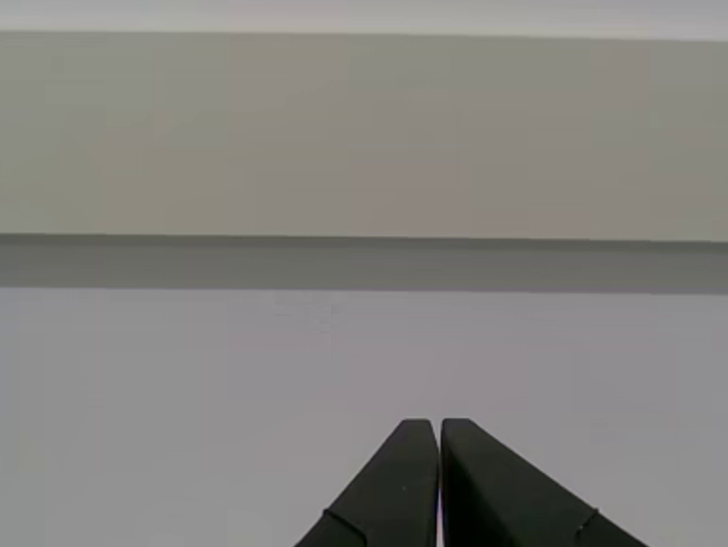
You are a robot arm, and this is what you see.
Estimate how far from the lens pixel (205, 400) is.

Approximately 54.4 centimetres

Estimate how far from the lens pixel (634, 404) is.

Approximately 54.9 centimetres

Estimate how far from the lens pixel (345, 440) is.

Approximately 55.4 centimetres

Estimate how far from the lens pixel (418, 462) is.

Approximately 8.6 centimetres

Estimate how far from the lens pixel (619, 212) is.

Approximately 46.8 centimetres

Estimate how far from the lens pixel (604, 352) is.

Approximately 53.8 centimetres

